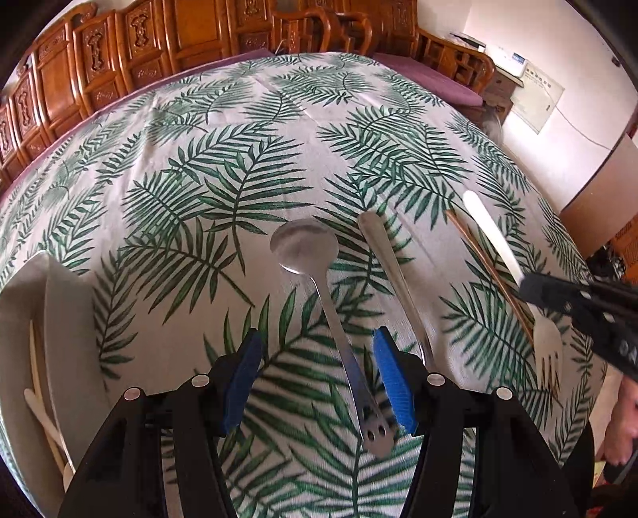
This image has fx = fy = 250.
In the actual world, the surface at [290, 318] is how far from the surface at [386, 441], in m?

Approx. 0.093 m

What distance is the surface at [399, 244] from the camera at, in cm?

Approx. 17.2 cm

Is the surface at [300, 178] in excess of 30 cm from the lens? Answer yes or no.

No

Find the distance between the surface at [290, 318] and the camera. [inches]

Approx. 5.6 in

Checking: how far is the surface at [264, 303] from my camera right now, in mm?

Approx. 145 mm

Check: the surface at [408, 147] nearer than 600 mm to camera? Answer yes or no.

Yes

